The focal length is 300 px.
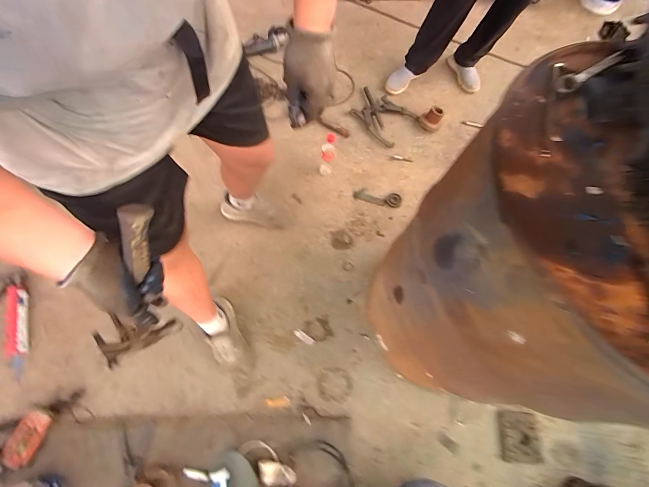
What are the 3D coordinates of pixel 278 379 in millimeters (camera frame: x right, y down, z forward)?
(-166, 495, 1091)

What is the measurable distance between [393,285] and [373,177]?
0.744 meters

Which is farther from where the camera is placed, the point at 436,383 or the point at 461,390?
the point at 436,383

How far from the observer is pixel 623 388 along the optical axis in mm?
319

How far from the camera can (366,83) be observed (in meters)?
1.640

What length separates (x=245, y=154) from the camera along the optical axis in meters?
0.761

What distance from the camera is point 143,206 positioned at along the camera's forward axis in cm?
40.2

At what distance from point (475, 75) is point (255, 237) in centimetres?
146.0

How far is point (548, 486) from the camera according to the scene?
0.999 meters

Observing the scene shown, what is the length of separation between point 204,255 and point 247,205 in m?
0.282

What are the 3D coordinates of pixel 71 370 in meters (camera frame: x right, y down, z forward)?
(-0.924, 0.462, 1.096)

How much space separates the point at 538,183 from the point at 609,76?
0.241 meters

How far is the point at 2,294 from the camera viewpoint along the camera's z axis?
1203 millimetres

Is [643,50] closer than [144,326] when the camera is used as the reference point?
Yes

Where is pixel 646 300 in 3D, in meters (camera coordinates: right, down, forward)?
(0.367, 0.065, 0.343)

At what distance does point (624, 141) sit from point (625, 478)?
4.411ft

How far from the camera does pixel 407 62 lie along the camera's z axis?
1582 millimetres

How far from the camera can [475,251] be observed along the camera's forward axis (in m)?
0.433

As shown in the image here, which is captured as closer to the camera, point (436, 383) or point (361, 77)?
point (436, 383)

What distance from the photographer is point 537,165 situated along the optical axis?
40.2cm

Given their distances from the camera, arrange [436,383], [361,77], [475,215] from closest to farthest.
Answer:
[475,215] → [436,383] → [361,77]

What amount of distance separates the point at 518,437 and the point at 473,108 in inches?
59.15

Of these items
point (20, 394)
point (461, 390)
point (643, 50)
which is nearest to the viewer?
point (643, 50)
